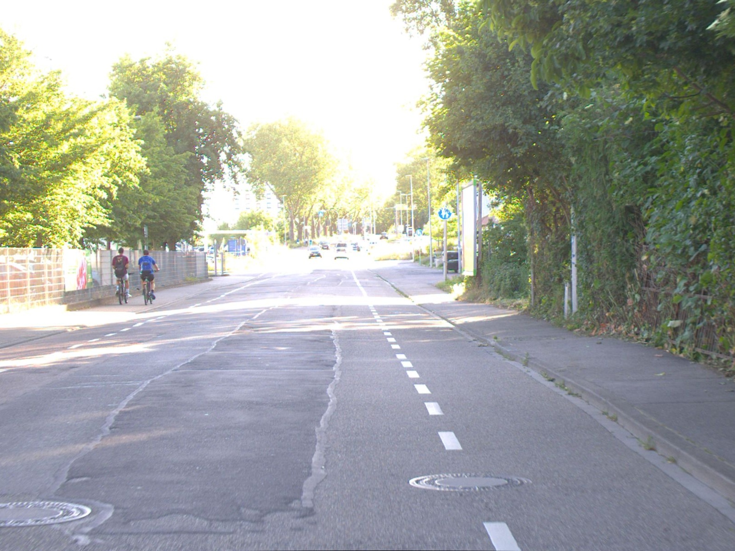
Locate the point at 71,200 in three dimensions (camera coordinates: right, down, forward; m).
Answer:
(-7.21, -1.82, 38.31)

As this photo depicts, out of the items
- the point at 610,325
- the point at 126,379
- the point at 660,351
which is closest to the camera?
the point at 126,379

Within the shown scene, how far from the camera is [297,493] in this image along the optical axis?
9.36 metres

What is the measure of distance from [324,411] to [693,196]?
7.81 metres

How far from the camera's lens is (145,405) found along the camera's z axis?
1447 cm

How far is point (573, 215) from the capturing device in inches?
1292

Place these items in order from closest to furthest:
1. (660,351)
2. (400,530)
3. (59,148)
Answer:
1. (400,530)
2. (660,351)
3. (59,148)

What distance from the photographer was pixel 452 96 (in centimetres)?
2983

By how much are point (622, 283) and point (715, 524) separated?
51.3 feet

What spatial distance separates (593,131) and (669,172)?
208 cm

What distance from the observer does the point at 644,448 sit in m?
11.6

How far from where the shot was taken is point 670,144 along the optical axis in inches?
818

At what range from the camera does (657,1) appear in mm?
13068

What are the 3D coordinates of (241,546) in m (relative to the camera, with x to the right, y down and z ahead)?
(-0.62, 1.34, 7.84)

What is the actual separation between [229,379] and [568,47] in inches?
224

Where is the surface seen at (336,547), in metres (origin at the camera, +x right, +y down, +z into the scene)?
(-0.16, 1.34, 7.81)

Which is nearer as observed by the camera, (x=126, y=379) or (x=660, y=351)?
(x=126, y=379)

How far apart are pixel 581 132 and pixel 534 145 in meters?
3.05

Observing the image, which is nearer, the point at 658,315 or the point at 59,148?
the point at 658,315

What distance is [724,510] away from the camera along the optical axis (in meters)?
8.91

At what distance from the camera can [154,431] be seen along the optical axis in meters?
12.4

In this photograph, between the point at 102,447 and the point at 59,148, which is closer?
the point at 102,447

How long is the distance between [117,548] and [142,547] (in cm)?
12
